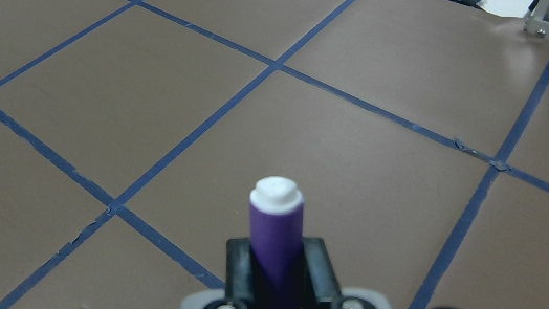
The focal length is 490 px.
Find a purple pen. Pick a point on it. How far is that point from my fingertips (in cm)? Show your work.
Where the fingertips would meet: at (275, 268), depth ~ 16.0 cm
Purple pen: at (278, 202), depth ~ 14.0 cm
Forward = object depth - fingertip depth = 14.0 - 16.0 = -2.0 cm
Right of the fingertips ~ -0.1 cm
Down from the fingertips ~ -2.6 cm
Total distance = sqrt(forward**2 + right**2 + down**2) = sqrt((-2.0)**2 + (-0.1)**2 + (-2.6)**2) = 3.3 cm
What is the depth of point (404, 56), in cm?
56.1
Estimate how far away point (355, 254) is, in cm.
38.3
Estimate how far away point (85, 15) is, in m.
0.665
